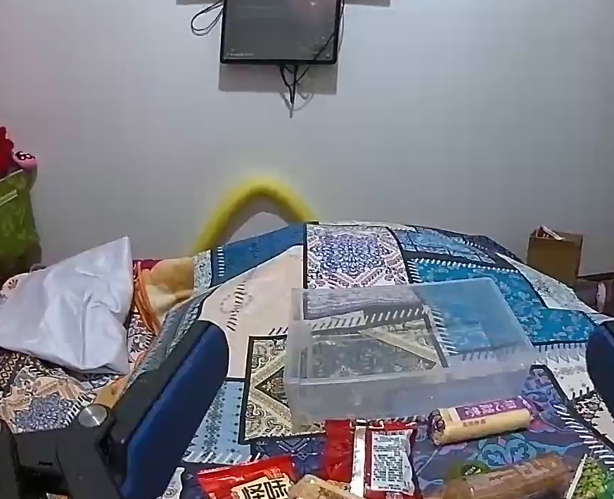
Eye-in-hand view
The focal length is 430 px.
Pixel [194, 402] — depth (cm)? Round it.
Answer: ~10 cm
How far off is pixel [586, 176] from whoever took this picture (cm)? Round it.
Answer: ~157 cm
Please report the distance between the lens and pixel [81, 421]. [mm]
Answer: ~75 mm
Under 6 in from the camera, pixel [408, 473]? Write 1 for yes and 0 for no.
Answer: 0
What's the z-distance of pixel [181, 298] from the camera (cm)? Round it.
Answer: ~88 cm
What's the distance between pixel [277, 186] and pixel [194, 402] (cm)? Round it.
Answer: ~147 cm
